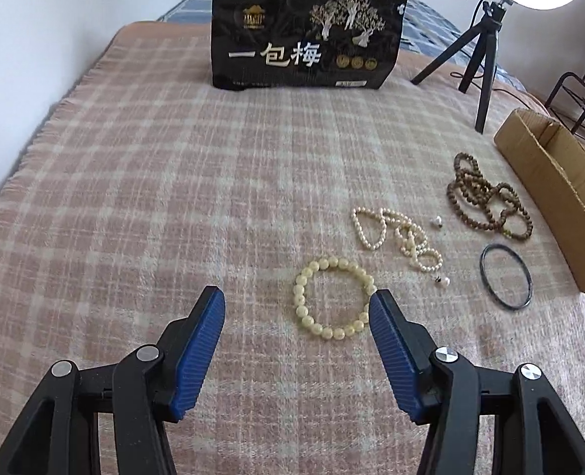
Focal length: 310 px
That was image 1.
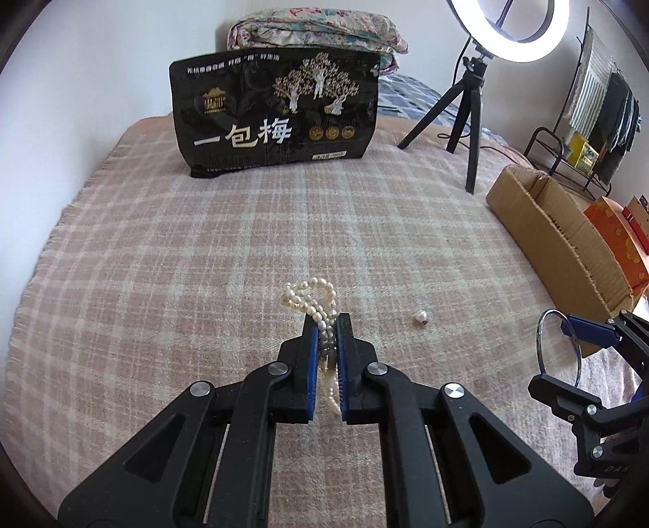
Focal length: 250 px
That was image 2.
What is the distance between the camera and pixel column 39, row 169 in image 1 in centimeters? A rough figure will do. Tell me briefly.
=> Depth: 22 cm.
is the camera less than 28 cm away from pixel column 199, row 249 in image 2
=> Yes
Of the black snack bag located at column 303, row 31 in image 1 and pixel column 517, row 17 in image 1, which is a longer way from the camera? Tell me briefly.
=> Pixel column 517, row 17 in image 1, I'd say.
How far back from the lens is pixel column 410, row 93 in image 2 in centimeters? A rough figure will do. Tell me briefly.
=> Close to 79 cm.
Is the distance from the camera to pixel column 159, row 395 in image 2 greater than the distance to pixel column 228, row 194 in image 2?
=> No
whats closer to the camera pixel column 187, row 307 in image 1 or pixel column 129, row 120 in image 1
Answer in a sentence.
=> I'd say pixel column 187, row 307 in image 1.
